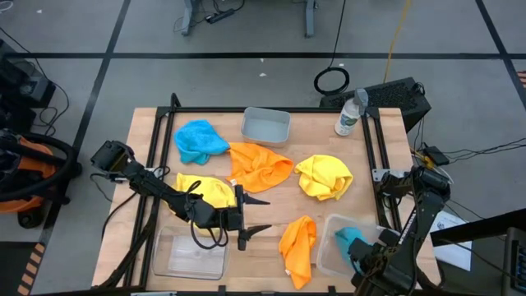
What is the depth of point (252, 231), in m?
0.733
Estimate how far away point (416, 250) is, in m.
0.564
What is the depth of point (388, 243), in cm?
72.5
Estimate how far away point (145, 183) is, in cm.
67.7
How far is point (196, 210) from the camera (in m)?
0.659
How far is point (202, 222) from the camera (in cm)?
65.8
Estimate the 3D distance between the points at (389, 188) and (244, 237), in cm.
51.6
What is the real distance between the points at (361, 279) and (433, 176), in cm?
33.6
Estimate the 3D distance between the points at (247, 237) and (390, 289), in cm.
36.3
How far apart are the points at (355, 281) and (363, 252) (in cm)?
8.9
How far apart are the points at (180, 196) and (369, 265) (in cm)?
53.9
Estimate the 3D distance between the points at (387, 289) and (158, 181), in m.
0.616
